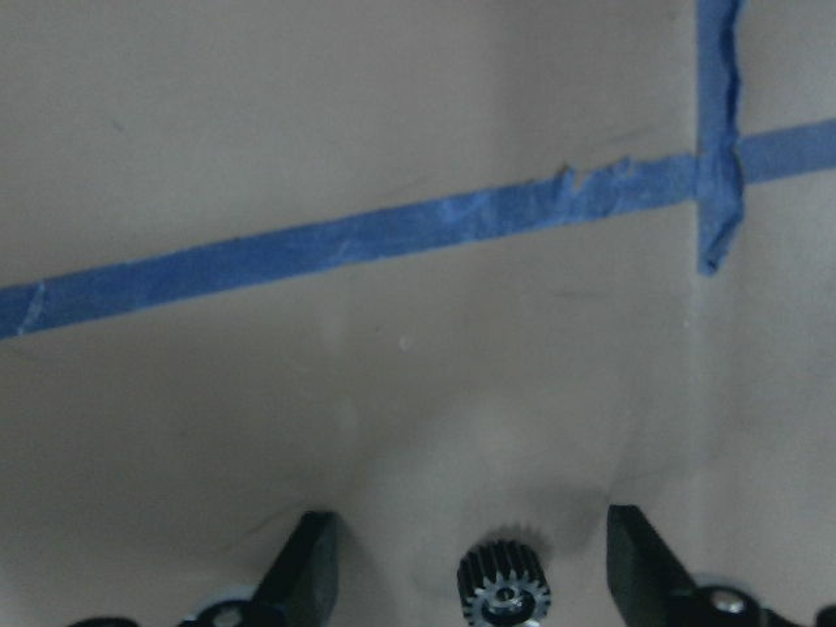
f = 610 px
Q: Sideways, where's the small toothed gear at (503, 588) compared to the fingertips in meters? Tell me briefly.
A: Best guess: 0.008 metres to the right.
